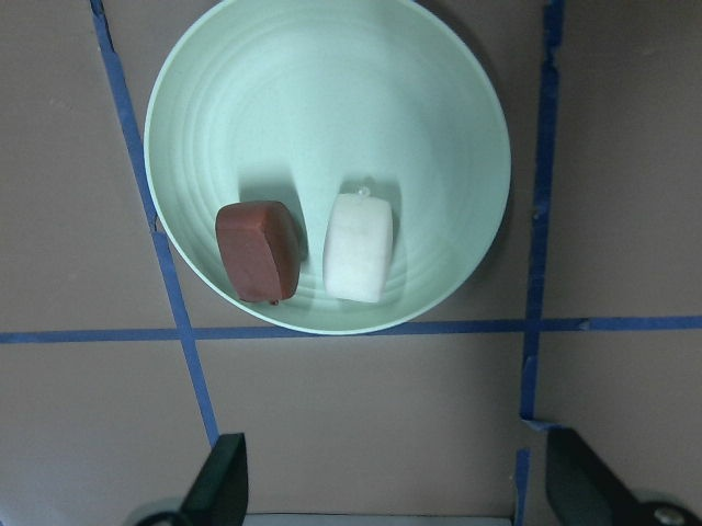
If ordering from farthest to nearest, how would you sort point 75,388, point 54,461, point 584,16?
point 54,461
point 75,388
point 584,16

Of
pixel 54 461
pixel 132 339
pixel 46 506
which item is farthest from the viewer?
pixel 46 506

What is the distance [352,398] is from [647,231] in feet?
0.737

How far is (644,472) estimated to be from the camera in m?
0.386

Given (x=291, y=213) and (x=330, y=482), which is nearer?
(x=291, y=213)

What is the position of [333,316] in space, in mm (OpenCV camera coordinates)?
(-13, 33, 324)

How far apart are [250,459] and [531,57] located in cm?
35.3

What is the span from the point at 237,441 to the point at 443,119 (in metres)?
0.203

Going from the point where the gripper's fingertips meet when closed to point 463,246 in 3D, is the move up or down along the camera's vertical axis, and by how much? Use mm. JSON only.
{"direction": "up", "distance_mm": 69}

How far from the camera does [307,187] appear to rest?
303mm

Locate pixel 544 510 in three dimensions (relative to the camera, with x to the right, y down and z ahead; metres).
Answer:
(0.155, 0.200, 0.413)

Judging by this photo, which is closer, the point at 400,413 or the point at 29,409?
the point at 400,413

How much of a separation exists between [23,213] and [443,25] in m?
0.284

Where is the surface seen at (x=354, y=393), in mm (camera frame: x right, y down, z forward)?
(1, 95, 375)

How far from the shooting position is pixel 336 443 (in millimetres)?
399

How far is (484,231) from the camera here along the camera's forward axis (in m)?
0.286

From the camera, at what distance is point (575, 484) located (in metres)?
0.127

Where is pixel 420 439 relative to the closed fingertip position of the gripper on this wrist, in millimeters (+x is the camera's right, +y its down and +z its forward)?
(39, 77, 230)

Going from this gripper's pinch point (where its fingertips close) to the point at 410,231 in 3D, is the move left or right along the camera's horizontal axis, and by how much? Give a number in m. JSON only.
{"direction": "right", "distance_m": 0.022}

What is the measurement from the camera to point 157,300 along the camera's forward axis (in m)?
0.353

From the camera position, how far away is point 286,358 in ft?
1.201

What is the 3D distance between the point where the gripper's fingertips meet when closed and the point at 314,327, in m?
0.164

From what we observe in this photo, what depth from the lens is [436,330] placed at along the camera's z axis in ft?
1.130

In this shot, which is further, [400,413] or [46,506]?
[46,506]

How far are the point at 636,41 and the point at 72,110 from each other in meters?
0.312

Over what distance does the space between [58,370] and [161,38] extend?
0.263m

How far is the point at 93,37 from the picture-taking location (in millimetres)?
278
